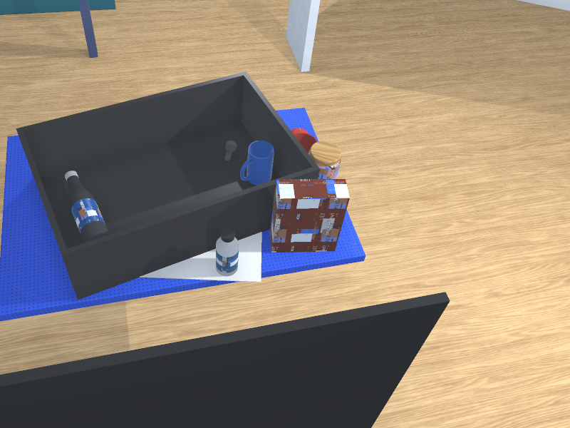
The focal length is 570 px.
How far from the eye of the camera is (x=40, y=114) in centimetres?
248.3

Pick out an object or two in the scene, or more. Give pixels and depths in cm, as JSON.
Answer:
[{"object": "bolt", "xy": [229, 149], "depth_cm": 156.4}, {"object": "mug", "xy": [258, 165], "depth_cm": 146.0}, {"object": "bottle", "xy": [226, 253], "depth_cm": 125.9}, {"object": "box", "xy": [308, 215], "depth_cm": 128.5}]

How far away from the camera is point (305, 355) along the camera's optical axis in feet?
3.53

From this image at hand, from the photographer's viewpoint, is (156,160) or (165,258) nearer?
(165,258)

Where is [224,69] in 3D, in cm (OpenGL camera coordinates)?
(-30.1, 71.3, -280.6)

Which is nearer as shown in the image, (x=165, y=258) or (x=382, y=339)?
(x=382, y=339)

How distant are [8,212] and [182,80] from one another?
148.7cm

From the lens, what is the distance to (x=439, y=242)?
2241 mm

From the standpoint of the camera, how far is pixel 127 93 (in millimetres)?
2627

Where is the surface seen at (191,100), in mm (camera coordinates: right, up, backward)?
(-251, 302, -1518)

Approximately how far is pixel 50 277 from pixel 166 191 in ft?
1.16

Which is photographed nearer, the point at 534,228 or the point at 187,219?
the point at 187,219

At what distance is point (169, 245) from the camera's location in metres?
1.28

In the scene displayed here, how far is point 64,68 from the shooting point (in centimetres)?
269.7

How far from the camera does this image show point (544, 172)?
2.55 metres

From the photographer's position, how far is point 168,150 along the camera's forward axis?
5.143 feet

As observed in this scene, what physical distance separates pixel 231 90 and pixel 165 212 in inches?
15.42

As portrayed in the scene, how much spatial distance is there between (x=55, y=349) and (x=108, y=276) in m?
0.73
